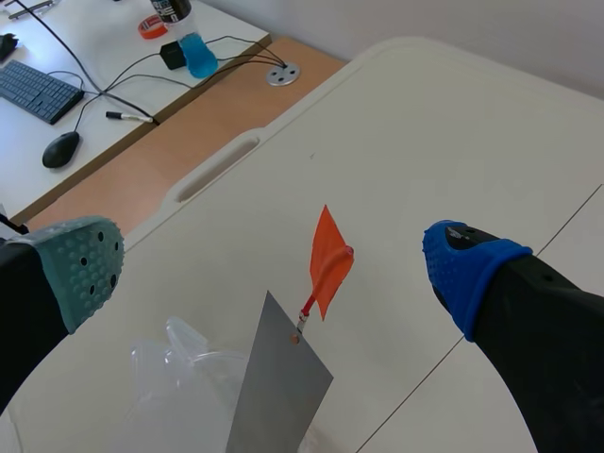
In this image, the depth of the blue solution is roughly 33.4 inches.
Width-wise, the blue solution comes in at 2.3 inches.
